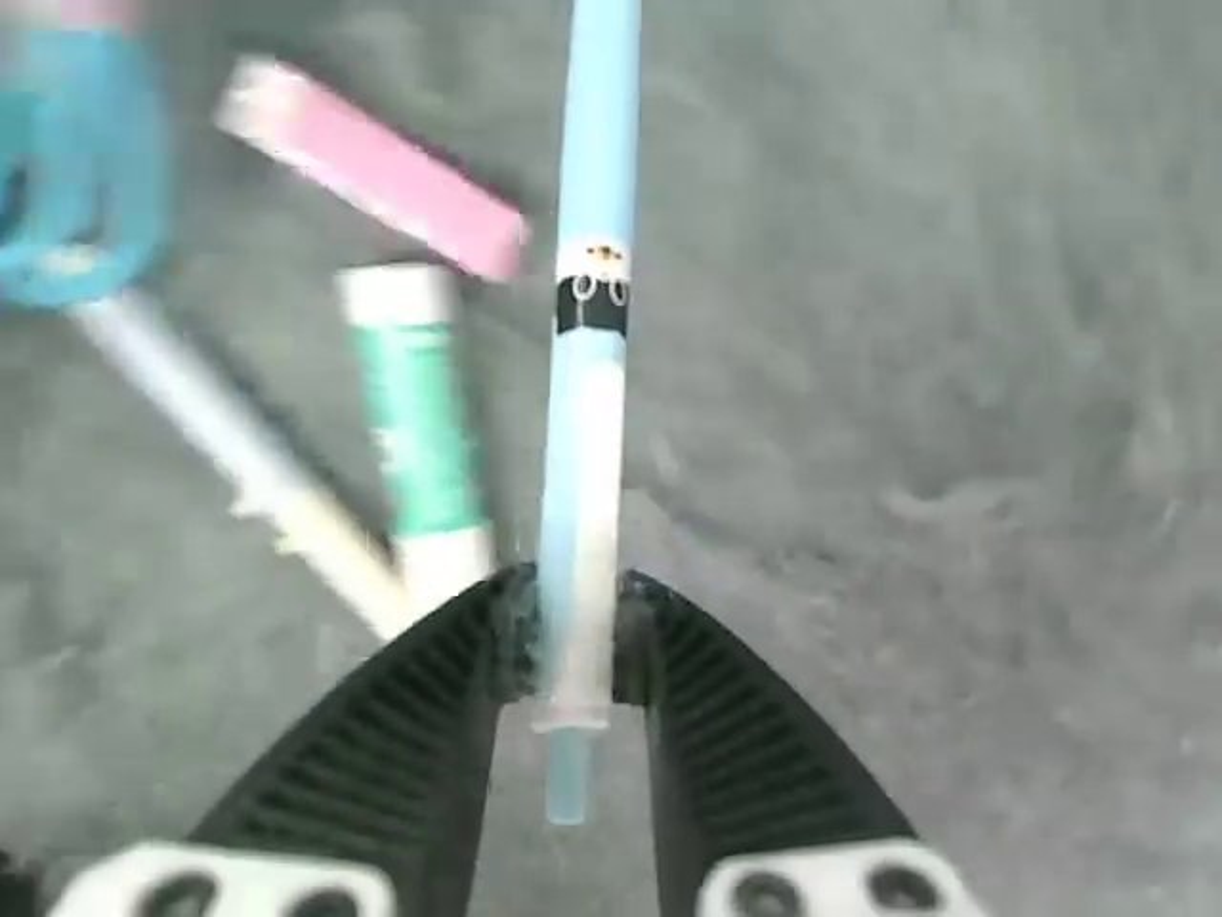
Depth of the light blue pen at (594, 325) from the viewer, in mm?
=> 131 mm.
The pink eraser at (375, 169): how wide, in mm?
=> 19 mm.
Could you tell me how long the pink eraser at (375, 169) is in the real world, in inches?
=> 3 in.
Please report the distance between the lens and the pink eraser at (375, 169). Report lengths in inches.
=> 7 in.
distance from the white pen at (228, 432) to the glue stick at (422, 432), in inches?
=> 2 in.
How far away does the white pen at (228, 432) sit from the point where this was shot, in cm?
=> 20 cm.
